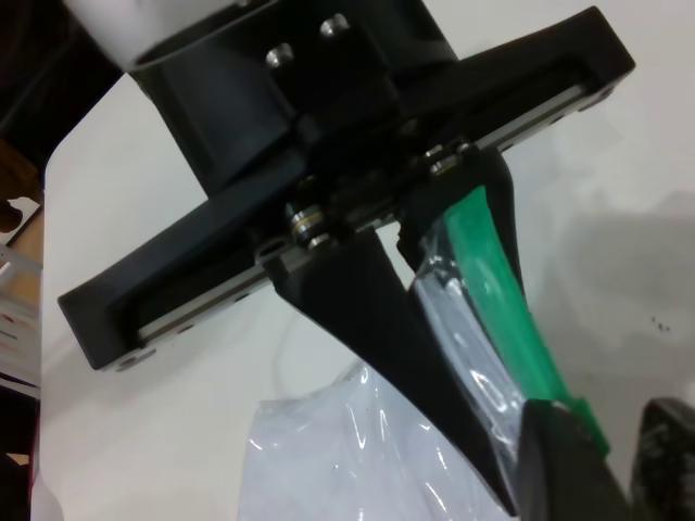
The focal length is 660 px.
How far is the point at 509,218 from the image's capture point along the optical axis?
137mm

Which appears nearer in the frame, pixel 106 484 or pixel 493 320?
pixel 493 320

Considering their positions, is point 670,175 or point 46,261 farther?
point 46,261

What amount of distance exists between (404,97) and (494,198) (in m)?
0.030

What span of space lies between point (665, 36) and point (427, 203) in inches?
7.94

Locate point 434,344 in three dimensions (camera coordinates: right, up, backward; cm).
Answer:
(1.9, -1.6, -13.4)

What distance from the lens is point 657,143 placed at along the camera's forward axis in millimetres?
257

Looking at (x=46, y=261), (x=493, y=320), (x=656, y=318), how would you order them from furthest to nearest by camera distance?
1. (x=46, y=261)
2. (x=656, y=318)
3. (x=493, y=320)

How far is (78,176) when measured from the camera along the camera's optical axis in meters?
0.635

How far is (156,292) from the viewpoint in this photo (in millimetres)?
136

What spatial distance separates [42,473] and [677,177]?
400 mm

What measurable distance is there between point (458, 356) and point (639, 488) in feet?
0.142

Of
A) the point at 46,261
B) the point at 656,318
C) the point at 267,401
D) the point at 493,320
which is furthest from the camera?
the point at 46,261

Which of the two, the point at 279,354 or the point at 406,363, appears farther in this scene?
the point at 279,354

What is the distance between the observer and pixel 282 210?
0.424 ft

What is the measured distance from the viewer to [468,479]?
9.39 inches

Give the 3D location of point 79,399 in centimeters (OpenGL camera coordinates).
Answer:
(-17.3, -8.9, -44.0)

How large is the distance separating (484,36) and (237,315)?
202 mm

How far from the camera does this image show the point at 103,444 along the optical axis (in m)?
0.398

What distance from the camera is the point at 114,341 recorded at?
0.433 feet

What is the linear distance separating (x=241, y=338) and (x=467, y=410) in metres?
0.242

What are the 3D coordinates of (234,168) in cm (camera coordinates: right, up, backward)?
(-2.0, 1.8, -12.1)

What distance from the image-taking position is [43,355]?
1.654ft
